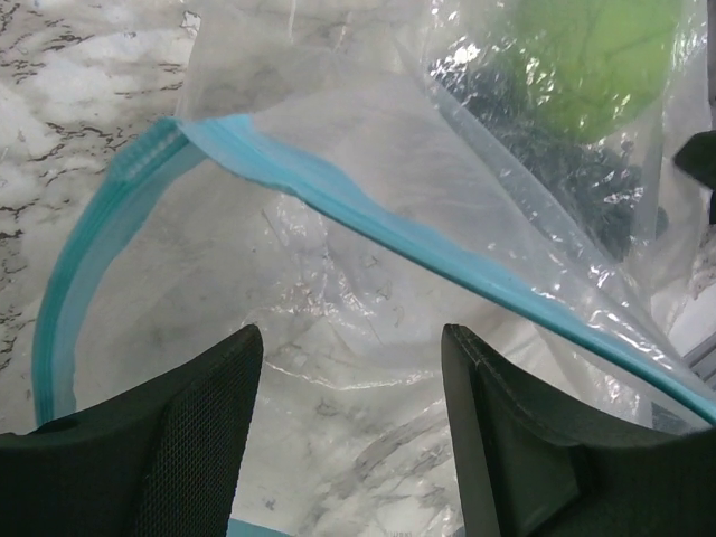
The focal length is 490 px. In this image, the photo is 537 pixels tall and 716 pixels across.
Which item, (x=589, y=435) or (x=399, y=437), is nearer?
(x=589, y=435)

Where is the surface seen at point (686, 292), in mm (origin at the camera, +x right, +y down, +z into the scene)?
(256, 19, 366)

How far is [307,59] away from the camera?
0.565 feet

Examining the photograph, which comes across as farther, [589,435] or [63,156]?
[63,156]

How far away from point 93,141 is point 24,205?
2.6cm

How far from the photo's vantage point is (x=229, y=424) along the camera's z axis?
0.117m

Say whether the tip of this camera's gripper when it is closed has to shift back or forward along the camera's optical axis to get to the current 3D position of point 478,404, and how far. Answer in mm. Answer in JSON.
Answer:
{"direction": "back", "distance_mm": 46}

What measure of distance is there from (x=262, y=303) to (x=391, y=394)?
83 mm

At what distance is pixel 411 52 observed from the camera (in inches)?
7.53

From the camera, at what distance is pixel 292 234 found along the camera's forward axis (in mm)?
184

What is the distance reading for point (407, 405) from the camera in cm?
23.6

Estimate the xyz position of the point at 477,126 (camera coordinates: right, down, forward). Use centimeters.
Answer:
(5.2, -6.2, 21.1)

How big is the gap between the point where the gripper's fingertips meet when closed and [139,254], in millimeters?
73

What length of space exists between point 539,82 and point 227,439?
20.8 centimetres

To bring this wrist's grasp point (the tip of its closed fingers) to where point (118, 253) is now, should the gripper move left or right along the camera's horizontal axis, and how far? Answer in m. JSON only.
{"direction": "left", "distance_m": 0.074}

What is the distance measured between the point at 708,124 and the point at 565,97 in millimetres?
161

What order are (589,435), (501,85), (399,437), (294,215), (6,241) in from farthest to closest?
(399,437) → (501,85) → (294,215) → (6,241) → (589,435)

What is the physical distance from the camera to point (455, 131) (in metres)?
0.204

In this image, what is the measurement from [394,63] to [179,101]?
0.083m

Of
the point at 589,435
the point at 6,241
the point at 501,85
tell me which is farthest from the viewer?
the point at 501,85

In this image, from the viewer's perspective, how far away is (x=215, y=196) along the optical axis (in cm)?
16.7

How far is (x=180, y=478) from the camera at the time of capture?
87mm

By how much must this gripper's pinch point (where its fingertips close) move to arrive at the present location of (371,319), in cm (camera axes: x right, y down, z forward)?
(0.8, 0.2, 6.4)

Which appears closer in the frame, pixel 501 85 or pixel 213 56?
pixel 213 56

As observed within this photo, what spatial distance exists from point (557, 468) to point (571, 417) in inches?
0.75

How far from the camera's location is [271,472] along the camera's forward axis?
0.670ft

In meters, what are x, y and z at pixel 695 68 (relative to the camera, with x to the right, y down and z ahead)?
(0.216, -0.128, 0.300)
